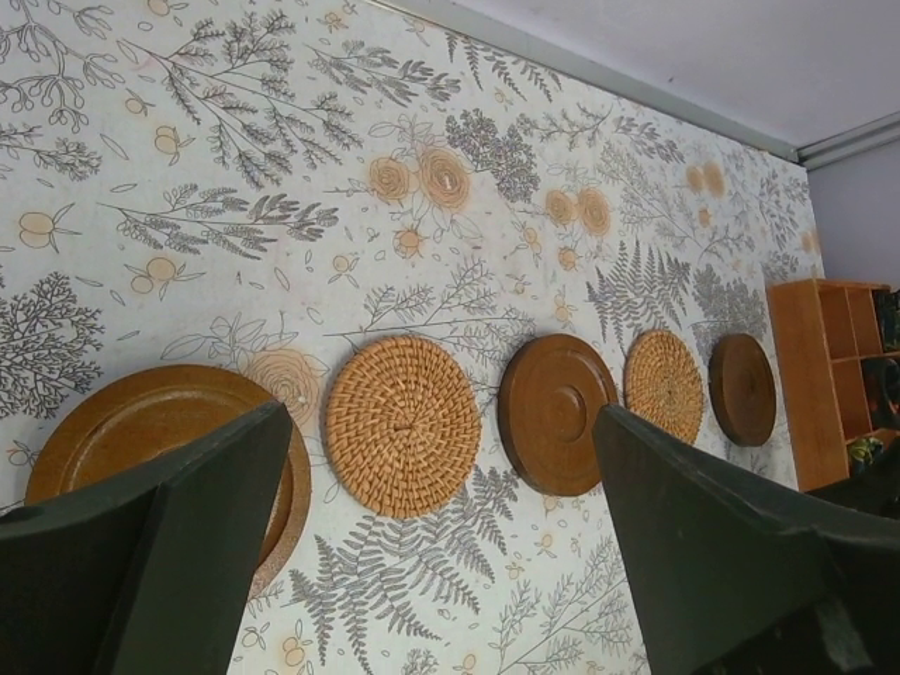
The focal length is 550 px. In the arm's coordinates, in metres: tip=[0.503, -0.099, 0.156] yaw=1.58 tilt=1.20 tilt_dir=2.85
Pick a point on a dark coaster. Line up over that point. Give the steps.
Dark coaster: at (155, 436)
Going straight down, the gripper lands at: (265, 436)
Gap right in the image ≈ -0.048 m
Gap up in the image ≈ -0.003 m
Image right, in the arm's axes = (cos(yaw), sin(yaw)) = (cos(1.58), sin(1.58)) = (-0.009, 1.000)
Image up, in the arm's axes = (-sin(yaw), cos(yaw)) = (-1.000, -0.009)
Move = gap right × image right + gap up × image up = -0.048 × (-0.009, 1.000) + (-0.003) × (-1.000, -0.009) = (0.003, -0.048) m
New position = tip + move = (0.503, -0.099) + (0.003, -0.048) = (0.506, -0.147) m
Distance to move = √(0.003² + (-0.048)²) = 0.048 m
Already lined up (within 0.02 m)? 0.048 ≥ 0.02, so no
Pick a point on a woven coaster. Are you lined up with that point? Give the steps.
Woven coaster: at (401, 425)
Going straight down, the gripper lands at: (265, 436)
Gap right in the image ≈ 0.072 m
Gap up in the image ≈ 0.007 m
Image right, in the arm's axes = (cos(yaw), sin(yaw)) = (cos(1.58), sin(1.58)) = (-0.009, 1.000)
Image up, in the arm's axes = (-sin(yaw), cos(yaw)) = (-1.000, -0.009)
Move = gap right × image right + gap up × image up = 0.072 × (-0.009, 1.000) + 0.007 × (-1.000, -0.009) = (-0.008, 0.072) m
New position = tip + move = (0.503, -0.099) + (-0.008, 0.072) = (0.495, -0.027) m
Distance to move = √((-0.008)² + 0.072²) = 0.072 m
Lined up (within 0.02 m)? 0.072 ≥ 0.02, so no
